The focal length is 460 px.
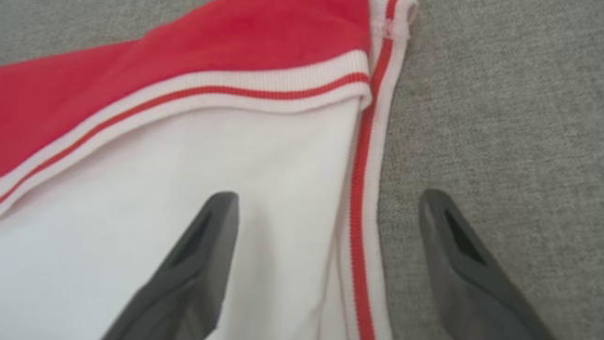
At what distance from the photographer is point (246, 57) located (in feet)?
0.431

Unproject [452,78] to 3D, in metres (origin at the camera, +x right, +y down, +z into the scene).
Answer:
(0.043, -0.026, 0.126)

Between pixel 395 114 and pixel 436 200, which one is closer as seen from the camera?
pixel 436 200

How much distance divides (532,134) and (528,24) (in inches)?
1.52

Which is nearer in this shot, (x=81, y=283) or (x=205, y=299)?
(x=205, y=299)

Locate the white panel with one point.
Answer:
(122,269)

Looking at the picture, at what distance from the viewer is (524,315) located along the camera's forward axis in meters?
0.068

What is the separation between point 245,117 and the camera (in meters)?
0.128

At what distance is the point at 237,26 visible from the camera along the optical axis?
136 millimetres

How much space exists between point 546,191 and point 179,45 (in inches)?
4.33

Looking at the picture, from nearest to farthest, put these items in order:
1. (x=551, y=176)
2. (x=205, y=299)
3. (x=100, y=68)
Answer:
1. (x=205, y=299)
2. (x=551, y=176)
3. (x=100, y=68)

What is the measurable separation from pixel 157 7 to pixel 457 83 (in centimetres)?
11.9

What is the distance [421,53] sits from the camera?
0.133 metres

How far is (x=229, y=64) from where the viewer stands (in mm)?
131

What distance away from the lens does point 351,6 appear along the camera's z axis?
0.133m

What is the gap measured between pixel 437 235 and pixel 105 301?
0.279ft

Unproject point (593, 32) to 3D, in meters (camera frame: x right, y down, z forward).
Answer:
(0.082, -0.039, 0.120)

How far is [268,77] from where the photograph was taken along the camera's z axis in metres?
0.127
